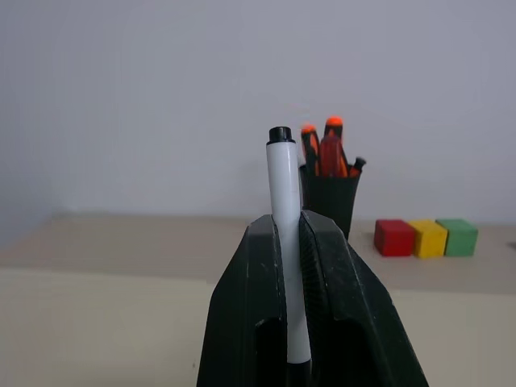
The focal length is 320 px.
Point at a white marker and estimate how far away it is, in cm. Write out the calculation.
Pixel: (282, 148)
Opposite edges: (279, 126), (296, 363)
Apparent size = √((296 - 279)² + (363 - 126)²) = 238 px
Physical size ≈ 7.0 cm
Depth = focal length × physical size / apparent size = 320 × 7.0 / 238 = 9.4 cm
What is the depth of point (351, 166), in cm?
42.7
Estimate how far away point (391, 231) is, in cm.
42.7
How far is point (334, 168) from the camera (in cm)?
39.5
